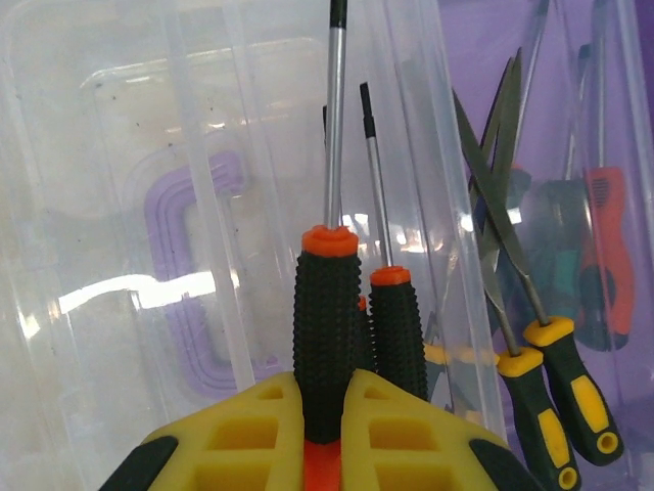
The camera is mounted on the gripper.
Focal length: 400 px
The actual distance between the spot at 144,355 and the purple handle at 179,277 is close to 46 millimeters.
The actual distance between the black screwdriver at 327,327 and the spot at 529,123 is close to 213 millimeters.
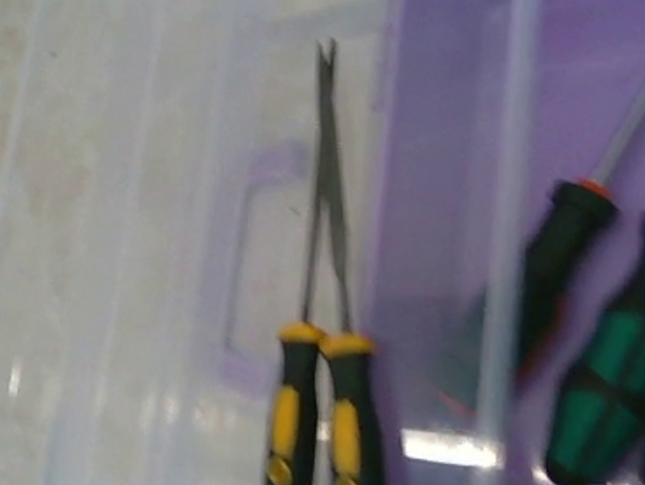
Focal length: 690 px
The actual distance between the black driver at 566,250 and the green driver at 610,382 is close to 51 millimeters.
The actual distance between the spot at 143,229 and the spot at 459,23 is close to 241 millimeters.
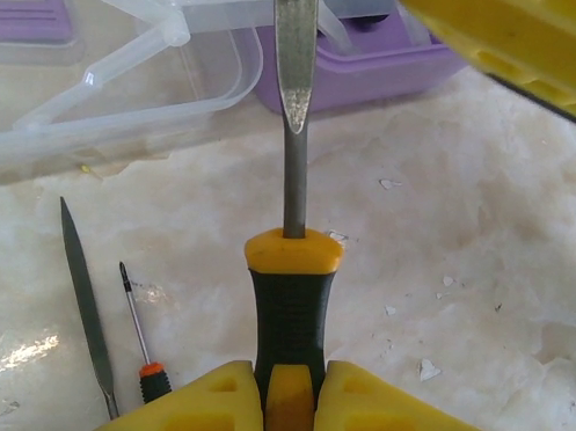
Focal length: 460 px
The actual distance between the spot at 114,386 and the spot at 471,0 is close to 205 millimeters.
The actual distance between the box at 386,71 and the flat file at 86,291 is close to 178 millimeters.
